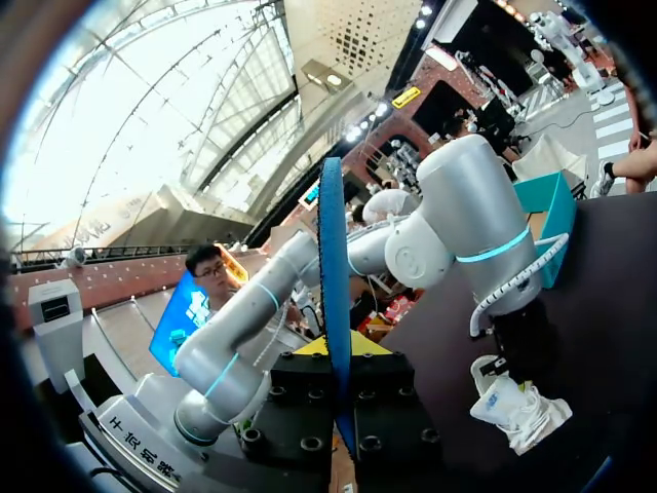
**Need the farther of pixel (283, 116) and pixel (424, 76) from the camera.**
pixel (283, 116)

**Tell me the distance between the camera and pixel (176, 291). [metres]**
1.15

**Give me the depth of pixel (434, 200). [metres]**
0.20

